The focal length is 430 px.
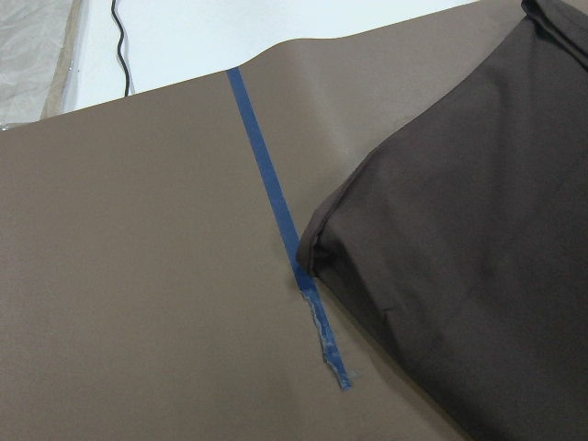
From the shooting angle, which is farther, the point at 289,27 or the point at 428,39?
the point at 289,27

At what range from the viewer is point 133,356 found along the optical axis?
0.248 m

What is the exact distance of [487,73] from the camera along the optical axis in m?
0.327

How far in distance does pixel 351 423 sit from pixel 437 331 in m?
0.070

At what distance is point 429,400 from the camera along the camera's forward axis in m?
0.228

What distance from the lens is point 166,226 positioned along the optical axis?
28.6 centimetres

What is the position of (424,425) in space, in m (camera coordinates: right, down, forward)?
(0.068, 0.106, 0.222)

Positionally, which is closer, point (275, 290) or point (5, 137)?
point (275, 290)

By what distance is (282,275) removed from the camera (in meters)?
0.266

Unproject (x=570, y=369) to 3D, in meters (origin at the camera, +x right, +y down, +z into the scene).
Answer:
(0.148, 0.079, 0.229)

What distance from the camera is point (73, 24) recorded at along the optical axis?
0.540 meters

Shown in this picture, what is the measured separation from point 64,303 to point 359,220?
0.192 meters

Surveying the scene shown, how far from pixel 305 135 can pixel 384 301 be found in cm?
13.8

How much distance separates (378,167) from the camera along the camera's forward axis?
11.48 inches

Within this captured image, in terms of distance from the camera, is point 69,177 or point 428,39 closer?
point 69,177

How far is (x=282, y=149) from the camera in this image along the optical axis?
30.9 centimetres

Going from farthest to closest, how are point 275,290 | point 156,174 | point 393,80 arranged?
1. point 393,80
2. point 156,174
3. point 275,290

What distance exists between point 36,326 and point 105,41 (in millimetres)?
402

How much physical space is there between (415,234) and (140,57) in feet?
1.351

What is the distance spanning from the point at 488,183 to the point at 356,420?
0.566ft

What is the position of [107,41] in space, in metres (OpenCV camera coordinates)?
(-0.231, -0.225, 0.529)

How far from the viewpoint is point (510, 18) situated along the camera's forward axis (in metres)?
0.356

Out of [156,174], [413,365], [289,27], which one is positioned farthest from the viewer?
[289,27]
